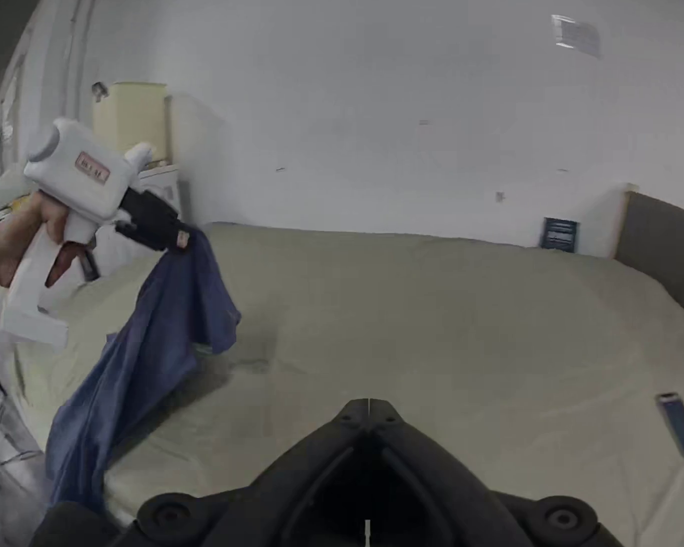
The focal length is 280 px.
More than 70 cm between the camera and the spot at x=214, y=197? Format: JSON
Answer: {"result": true}
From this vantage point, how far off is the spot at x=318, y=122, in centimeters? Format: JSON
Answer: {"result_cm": 112.8}
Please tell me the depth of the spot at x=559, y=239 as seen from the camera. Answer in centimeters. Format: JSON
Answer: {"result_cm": 98.7}
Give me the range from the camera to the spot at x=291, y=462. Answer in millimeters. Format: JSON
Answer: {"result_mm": 68}
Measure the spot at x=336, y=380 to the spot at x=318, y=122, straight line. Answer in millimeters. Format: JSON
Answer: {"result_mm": 1088}
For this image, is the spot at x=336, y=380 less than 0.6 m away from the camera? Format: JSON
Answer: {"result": true}
